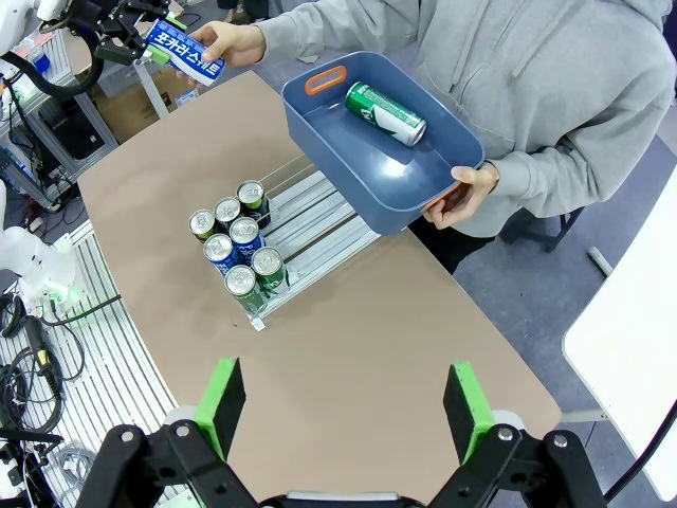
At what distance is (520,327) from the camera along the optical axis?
5.388ft

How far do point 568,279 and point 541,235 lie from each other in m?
0.30

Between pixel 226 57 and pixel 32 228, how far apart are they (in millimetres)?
2057

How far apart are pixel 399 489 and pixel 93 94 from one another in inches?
89.57

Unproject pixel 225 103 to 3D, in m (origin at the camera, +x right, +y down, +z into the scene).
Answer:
(-0.306, -0.438, 0.950)

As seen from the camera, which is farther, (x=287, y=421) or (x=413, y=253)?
(x=413, y=253)

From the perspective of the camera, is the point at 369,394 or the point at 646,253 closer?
the point at 369,394

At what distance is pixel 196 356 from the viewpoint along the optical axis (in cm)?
70.3

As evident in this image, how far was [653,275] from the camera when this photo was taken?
765 millimetres

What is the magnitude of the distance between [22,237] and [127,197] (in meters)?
0.30

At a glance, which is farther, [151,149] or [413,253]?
[151,149]

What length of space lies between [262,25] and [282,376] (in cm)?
61.8

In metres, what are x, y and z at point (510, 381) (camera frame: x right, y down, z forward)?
(0.344, 0.235, 0.681)

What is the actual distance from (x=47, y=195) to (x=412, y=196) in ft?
6.83

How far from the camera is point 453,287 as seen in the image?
75.5 centimetres

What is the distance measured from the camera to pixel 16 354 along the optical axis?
81.0 centimetres

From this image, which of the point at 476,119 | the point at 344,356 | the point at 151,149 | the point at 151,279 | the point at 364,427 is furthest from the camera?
the point at 151,149

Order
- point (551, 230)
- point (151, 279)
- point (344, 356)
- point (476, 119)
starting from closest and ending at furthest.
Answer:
point (476, 119) → point (344, 356) → point (151, 279) → point (551, 230)

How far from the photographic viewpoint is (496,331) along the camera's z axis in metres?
0.72

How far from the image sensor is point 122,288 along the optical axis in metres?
0.76

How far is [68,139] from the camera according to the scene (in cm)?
170.7

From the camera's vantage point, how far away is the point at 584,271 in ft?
5.69

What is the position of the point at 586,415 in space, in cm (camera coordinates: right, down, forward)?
(71.7, 43.8, 86.9)
